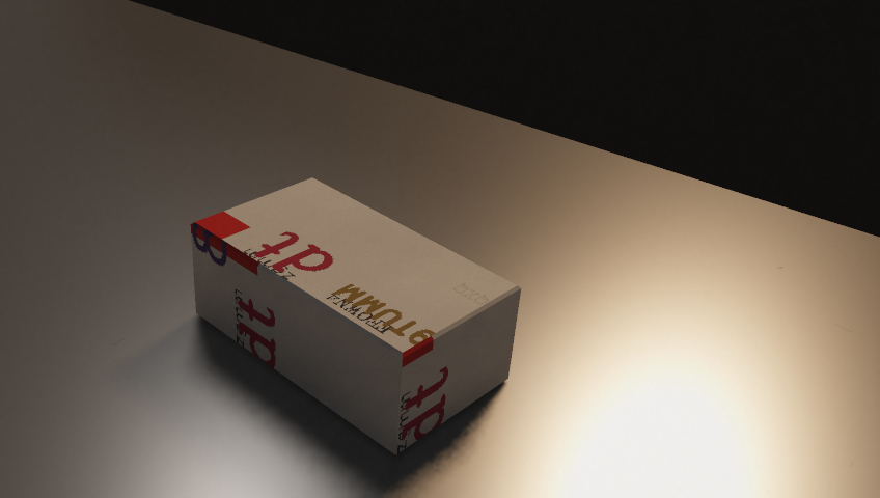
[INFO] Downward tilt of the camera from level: 31°
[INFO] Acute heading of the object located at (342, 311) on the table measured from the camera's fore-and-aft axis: 51°
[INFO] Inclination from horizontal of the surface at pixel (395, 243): 0°
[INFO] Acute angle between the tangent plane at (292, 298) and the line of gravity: 0°
